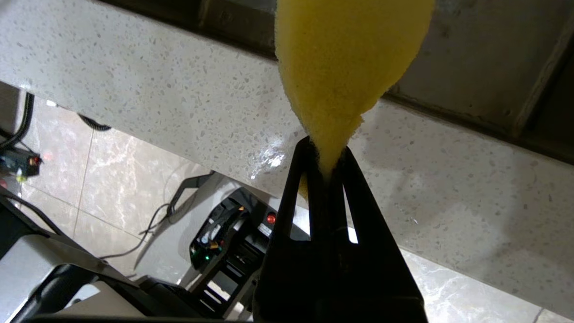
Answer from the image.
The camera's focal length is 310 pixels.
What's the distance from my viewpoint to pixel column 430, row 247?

Approx. 241 millimetres

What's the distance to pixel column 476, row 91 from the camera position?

Approx. 394 millimetres

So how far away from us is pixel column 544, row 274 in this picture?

Approx. 224 millimetres

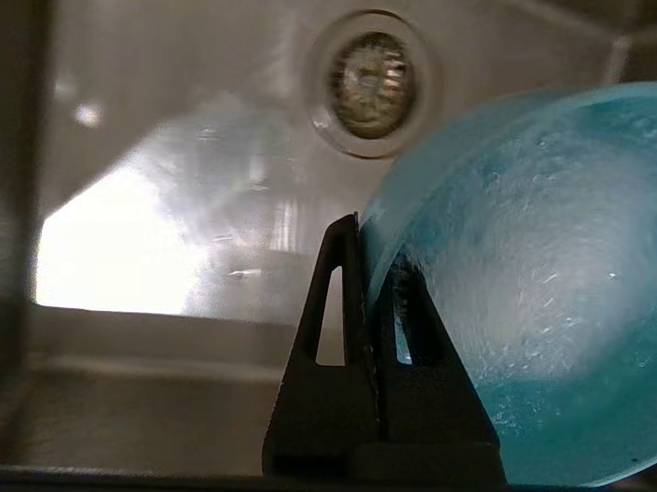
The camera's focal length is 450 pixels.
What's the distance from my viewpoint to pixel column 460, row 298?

Approx. 164 millimetres

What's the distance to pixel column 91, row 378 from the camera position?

Approx. 336 millimetres

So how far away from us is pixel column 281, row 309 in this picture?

Approx. 378 millimetres

